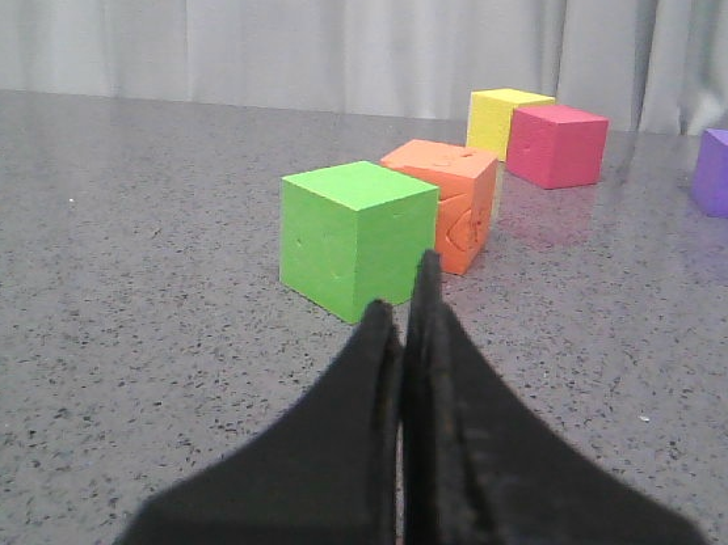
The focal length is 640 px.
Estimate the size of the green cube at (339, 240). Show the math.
True span ≈ 8.1 cm
Opposite edges: (281, 237), (432, 246)
Apparent span = sqrt((432 - 281)^2 + (246 - 237)^2) = 151 px
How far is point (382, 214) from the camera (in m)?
0.314
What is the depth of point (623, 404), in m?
0.278
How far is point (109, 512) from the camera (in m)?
0.205
